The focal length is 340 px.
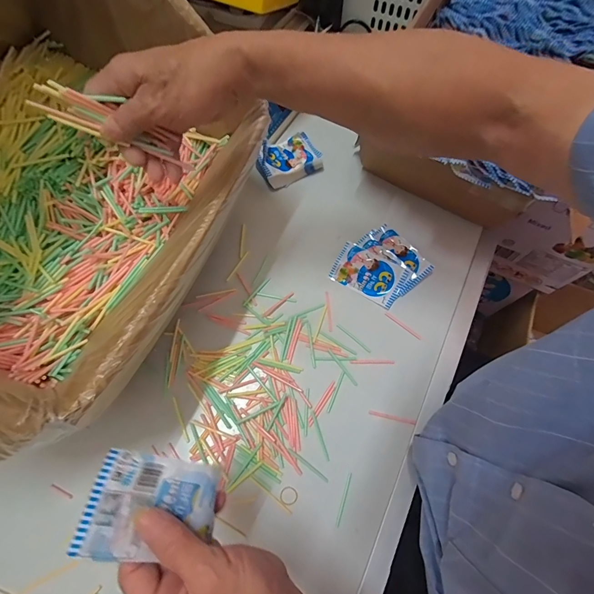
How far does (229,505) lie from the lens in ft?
1.33

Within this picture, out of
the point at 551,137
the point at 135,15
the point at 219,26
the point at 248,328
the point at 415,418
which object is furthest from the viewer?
the point at 219,26

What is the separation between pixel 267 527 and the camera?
1.312ft

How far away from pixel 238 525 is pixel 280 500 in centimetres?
5.5

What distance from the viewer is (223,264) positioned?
52.3 cm

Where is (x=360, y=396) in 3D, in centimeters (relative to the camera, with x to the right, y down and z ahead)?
(8.6, 13.5, 45.6)

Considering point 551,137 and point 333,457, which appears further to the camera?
point 333,457

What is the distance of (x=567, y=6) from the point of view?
1.715 ft

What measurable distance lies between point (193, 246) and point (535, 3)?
65.1 centimetres

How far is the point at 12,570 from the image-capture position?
0.42m

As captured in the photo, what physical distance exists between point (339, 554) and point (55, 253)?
47.8 cm

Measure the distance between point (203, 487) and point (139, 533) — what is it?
4.9 cm

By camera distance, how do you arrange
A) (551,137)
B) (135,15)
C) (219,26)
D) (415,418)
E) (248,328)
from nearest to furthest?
(551,137) → (135,15) → (415,418) → (248,328) → (219,26)

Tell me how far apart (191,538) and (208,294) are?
328 mm

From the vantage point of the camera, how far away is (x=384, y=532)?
397mm

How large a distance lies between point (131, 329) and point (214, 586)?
200 mm

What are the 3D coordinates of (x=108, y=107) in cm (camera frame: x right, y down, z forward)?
(-15.9, -16.1, 28.6)

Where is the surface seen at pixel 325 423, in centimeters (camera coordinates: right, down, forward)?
(3.8, 16.6, 44.4)

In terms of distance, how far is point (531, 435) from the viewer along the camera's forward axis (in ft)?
0.85

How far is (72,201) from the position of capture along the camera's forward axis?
15.73 inches

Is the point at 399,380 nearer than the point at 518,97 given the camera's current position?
No

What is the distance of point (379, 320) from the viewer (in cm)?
49.6
